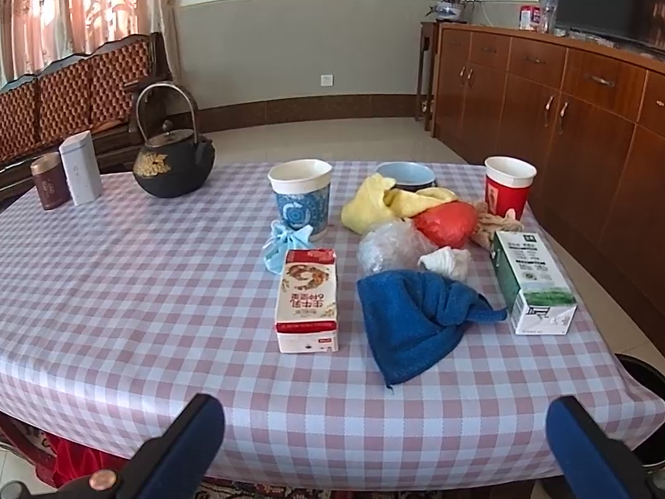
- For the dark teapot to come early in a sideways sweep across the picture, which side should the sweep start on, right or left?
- left
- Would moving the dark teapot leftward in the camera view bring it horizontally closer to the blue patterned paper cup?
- no
